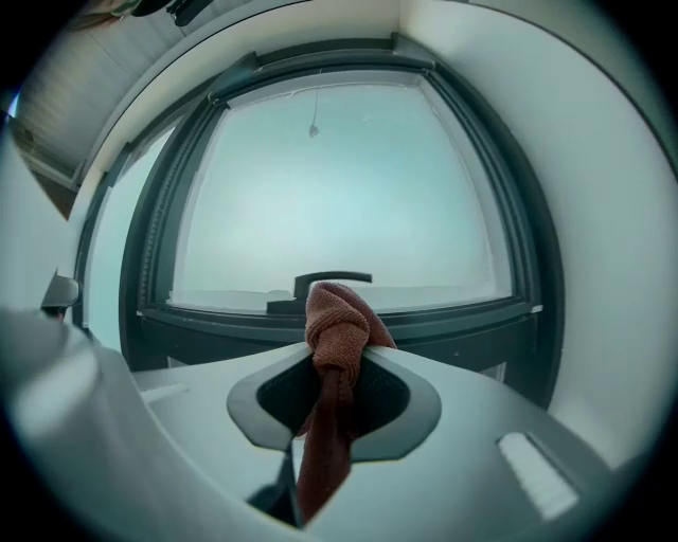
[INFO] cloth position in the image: x=336, y=324
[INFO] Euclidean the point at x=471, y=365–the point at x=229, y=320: 38.2 centimetres
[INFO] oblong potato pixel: no oblong potato visible
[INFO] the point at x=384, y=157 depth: 31.8 centimetres
